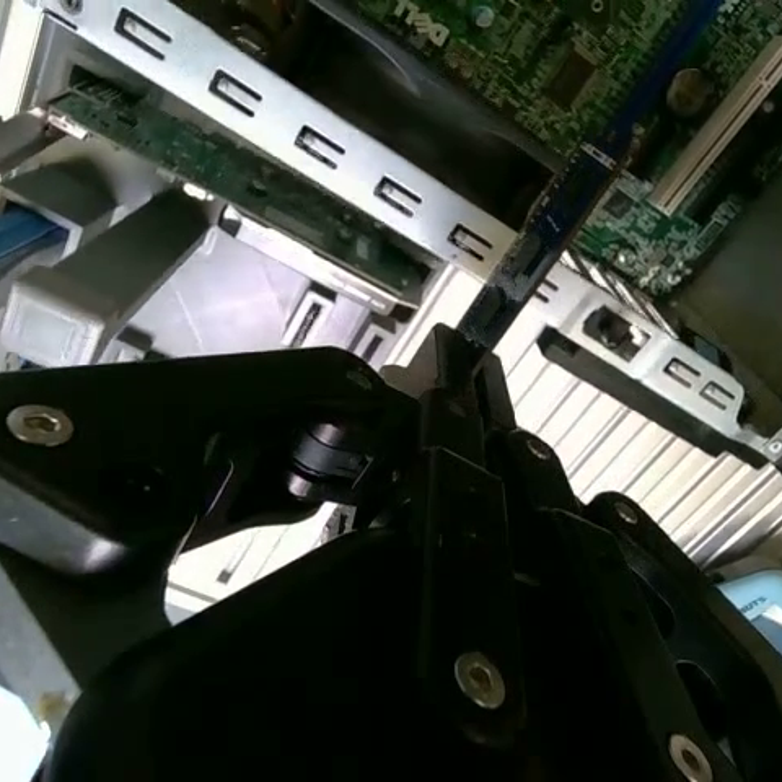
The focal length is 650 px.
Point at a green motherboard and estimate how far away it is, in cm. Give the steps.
Location: (202, 158)
Endpoints: (71, 89), (423, 277)
Size in pixels = √((423 - 71)² + (277 - 89)²) = 399 px
Actual size ≈ 15.8 cm
Depth = focal length · actual size / size in pixels = 650 · 15.8 / 399 = 25.7 cm
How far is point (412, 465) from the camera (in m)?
0.100
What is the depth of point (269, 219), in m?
0.255
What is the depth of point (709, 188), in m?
0.316
